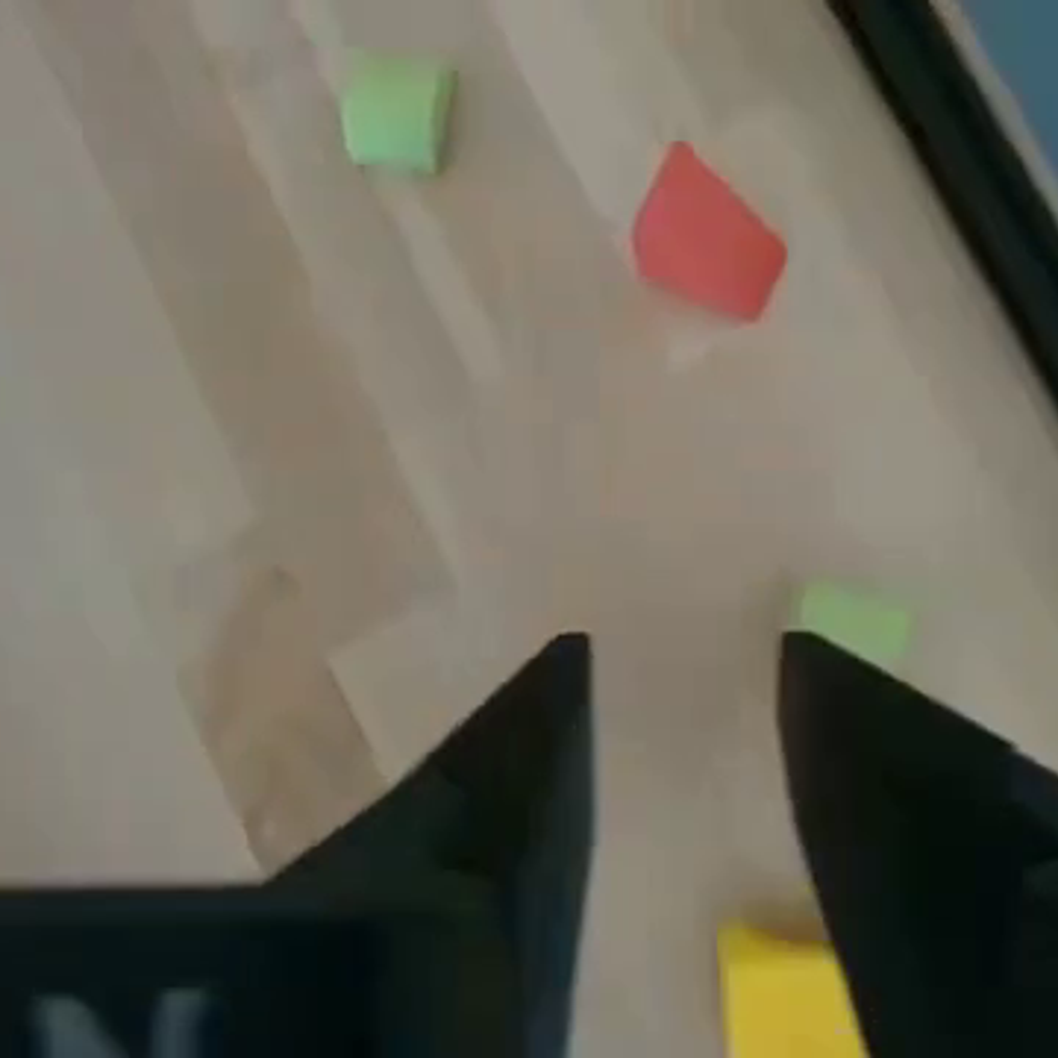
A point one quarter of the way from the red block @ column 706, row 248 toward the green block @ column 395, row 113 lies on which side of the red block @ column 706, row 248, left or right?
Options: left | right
left
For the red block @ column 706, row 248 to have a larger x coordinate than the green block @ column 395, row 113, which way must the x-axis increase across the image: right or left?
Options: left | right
right
